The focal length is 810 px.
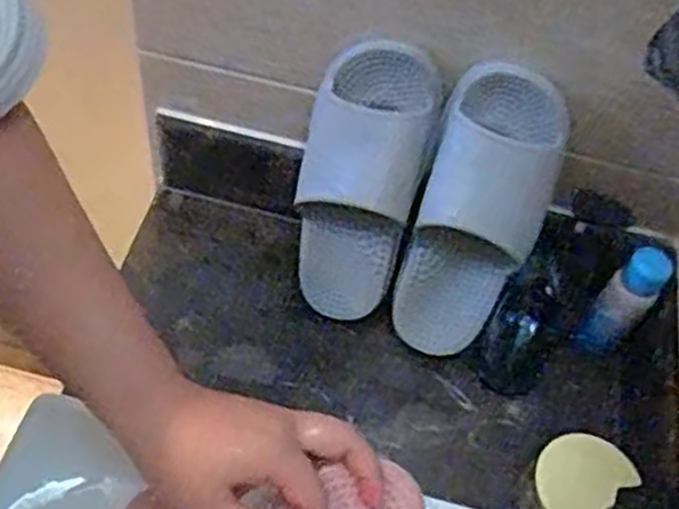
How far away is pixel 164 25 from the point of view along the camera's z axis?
0.694 meters

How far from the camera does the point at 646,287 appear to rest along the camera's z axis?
2.377 ft

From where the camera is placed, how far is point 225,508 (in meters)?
0.436

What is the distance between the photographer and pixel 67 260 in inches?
16.90

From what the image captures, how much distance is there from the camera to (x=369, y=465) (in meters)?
0.473

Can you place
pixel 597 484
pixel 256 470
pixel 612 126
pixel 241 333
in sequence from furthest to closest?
pixel 241 333 > pixel 612 126 > pixel 597 484 > pixel 256 470

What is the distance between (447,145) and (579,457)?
0.887 ft

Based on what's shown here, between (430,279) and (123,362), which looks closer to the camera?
(123,362)

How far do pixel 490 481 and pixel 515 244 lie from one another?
22.4 cm

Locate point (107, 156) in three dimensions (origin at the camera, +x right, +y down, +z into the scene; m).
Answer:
(-0.229, -0.096, 0.790)

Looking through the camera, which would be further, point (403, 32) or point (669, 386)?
point (669, 386)

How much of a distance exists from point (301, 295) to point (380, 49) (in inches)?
10.09

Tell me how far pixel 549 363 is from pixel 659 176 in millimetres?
194

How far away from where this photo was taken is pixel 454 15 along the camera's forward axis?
636 mm

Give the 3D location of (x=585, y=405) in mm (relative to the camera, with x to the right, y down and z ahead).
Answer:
(222, 136, 734)

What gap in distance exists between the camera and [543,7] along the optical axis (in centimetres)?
61.6

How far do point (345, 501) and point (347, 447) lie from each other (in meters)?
0.038

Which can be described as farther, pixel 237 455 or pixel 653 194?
pixel 653 194

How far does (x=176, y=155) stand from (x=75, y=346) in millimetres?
405

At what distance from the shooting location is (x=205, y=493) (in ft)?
1.427

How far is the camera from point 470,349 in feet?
2.498

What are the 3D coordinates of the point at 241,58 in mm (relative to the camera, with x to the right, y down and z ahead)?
(-87, -174, 712)

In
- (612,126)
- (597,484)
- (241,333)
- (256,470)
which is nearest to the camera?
(256,470)
